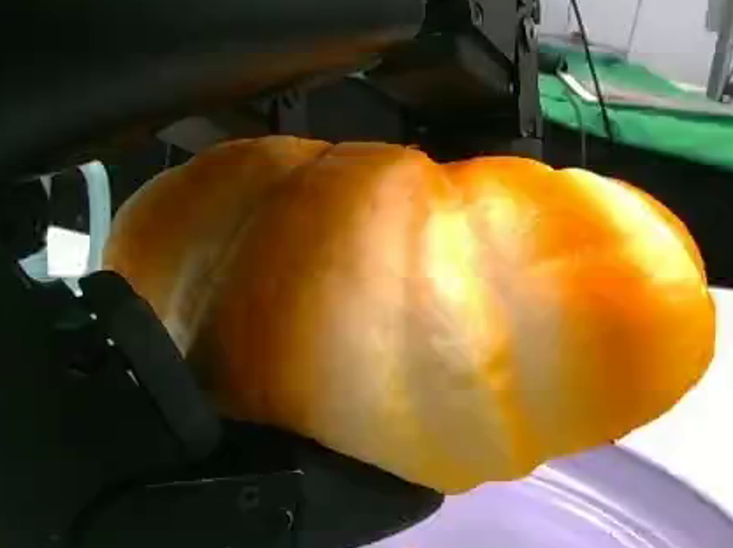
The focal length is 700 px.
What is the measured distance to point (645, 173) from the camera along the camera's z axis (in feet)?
2.616

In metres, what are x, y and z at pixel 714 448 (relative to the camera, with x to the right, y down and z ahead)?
(0.167, 0.085, 0.323)

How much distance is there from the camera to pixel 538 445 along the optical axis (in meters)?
0.096

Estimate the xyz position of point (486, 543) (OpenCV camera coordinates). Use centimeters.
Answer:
(4.1, 9.3, 24.1)

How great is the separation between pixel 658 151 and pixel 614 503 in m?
0.629

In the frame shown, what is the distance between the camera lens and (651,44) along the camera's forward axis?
6.722 feet

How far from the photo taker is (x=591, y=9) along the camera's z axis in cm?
201.1

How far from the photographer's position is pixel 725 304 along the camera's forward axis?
0.506 metres

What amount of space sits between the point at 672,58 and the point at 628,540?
2.162 meters

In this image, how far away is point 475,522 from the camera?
0.249 m

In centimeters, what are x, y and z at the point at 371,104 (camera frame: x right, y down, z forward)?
(0.6, -18.7, 75.5)

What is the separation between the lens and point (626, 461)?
0.847 feet

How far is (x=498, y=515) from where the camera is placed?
0.828ft

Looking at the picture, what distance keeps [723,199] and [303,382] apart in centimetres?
85.2

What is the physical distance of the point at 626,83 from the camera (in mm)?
1073
